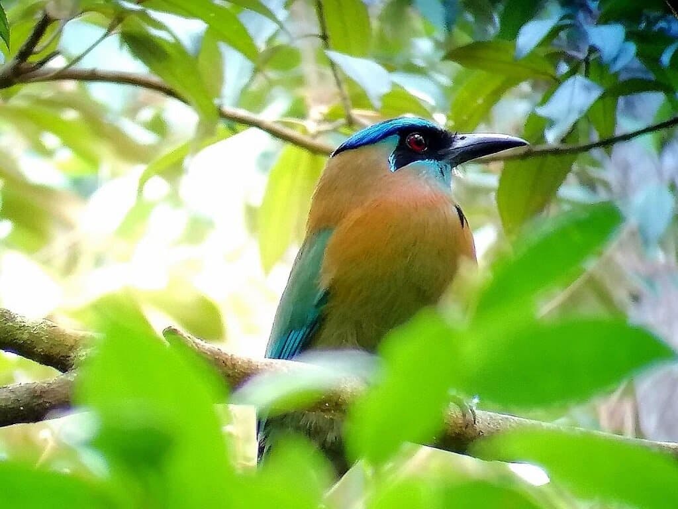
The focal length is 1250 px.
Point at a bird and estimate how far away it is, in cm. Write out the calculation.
Position in the image: (375, 247)
Edge pixels: (261, 453), (441, 128)
Span in the image = √((441 - 261)² + (453 - 128)²) = 372 px
Physical span ≈ 17.0 cm
Distance from the camera = focal length × physical span / span in the image = 1250 × 17.0 / 372 = 57.1 cm
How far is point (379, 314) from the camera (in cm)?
55.0
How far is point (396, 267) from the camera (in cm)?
55.2
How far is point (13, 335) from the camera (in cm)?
40.8
